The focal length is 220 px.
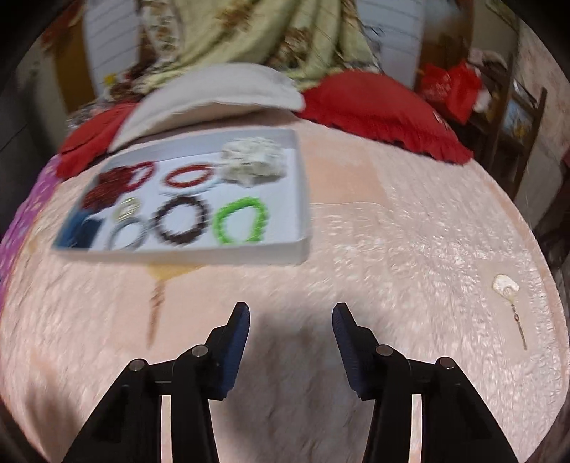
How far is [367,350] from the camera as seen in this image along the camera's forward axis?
7.6 centimetres

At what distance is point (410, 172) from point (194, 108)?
37.7cm

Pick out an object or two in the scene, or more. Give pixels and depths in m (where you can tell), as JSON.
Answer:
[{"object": "green bracelet", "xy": [242, 221]}, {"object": "small shell pendant", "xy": [505, 289]}, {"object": "tray", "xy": [249, 255], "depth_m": 0.175}]

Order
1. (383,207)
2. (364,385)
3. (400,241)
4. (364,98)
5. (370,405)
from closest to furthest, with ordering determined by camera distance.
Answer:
(364,385), (370,405), (400,241), (383,207), (364,98)

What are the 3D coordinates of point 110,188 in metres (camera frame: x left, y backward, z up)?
(0.254, -0.232, 0.093)

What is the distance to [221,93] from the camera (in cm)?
29.9

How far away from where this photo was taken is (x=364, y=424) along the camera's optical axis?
111mm

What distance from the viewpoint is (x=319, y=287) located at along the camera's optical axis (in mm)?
175

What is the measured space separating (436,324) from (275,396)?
0.469 ft

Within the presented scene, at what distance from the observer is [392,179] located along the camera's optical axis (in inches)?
10.32

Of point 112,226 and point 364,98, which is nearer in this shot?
point 112,226

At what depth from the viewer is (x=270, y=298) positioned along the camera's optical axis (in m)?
0.170

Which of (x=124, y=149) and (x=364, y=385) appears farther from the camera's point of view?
(x=124, y=149)

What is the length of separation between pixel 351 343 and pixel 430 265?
0.158 m

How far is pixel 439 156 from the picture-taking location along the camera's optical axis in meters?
0.306

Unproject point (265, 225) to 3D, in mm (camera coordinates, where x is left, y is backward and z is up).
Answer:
(21, -211, 27)

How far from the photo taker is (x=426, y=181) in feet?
0.877

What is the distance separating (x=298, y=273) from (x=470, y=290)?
18.1cm
